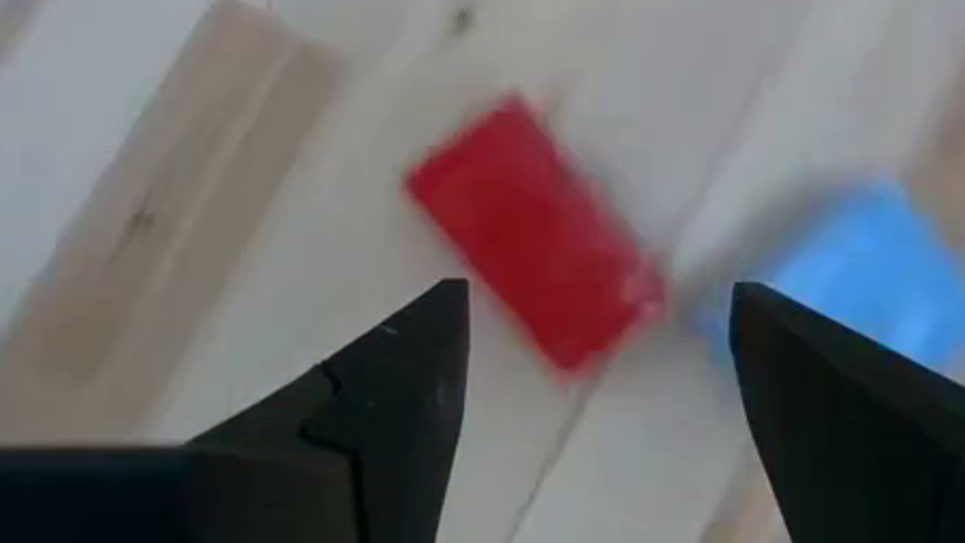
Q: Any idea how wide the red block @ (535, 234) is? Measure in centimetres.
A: 3.4
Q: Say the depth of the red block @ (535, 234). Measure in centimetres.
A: 16.2
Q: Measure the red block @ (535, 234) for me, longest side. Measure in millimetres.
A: 62
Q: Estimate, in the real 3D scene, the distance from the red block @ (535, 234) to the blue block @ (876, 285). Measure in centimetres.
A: 7.8
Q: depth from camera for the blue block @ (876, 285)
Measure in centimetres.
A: 15.6
